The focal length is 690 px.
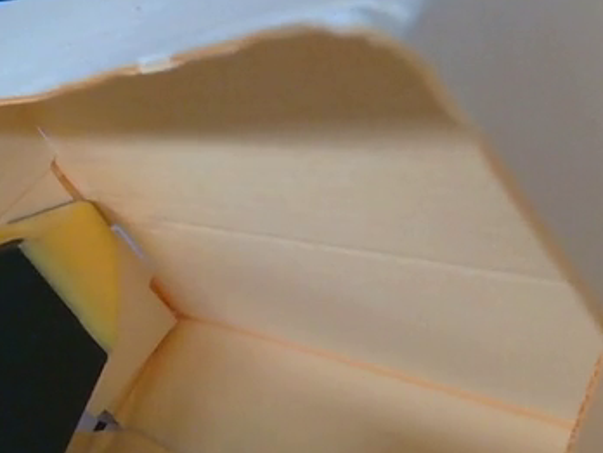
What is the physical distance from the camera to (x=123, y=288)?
0.184m

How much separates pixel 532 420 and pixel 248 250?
0.069 meters

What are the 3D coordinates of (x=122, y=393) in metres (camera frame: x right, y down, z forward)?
(-0.052, 0.049, 0.195)

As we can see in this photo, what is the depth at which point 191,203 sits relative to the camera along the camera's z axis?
0.146 metres

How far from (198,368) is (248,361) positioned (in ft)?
0.056

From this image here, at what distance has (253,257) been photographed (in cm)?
14.9

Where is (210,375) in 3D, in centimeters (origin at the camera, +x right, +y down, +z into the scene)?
(-2.5, 4.1, 18.5)

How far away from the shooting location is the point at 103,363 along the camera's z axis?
163 millimetres

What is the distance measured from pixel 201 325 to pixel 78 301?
4.6 centimetres

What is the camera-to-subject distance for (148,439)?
0.185 metres

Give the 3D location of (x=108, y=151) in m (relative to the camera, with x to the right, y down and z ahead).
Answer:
(-0.042, -0.016, 0.148)

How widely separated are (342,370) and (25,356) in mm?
74

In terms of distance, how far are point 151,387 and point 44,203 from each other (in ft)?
0.202

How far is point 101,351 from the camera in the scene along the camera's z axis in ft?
0.533

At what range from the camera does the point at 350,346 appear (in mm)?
157

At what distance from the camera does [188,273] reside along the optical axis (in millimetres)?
176

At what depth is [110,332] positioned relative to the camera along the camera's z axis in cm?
16.5
